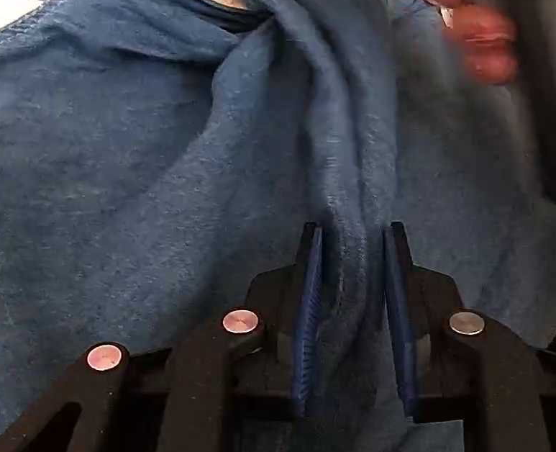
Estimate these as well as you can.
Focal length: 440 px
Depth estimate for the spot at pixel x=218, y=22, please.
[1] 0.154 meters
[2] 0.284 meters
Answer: 1
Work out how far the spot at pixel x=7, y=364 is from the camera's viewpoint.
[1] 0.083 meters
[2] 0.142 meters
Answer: 1
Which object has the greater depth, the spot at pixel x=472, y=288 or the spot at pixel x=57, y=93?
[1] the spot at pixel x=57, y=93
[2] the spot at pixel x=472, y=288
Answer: 2
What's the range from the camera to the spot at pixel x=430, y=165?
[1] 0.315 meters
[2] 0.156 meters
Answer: 2
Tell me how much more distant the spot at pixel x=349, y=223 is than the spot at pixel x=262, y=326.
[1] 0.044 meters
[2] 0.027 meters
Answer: 1
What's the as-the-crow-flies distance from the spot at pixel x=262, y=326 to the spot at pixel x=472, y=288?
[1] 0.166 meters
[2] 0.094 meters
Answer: 2
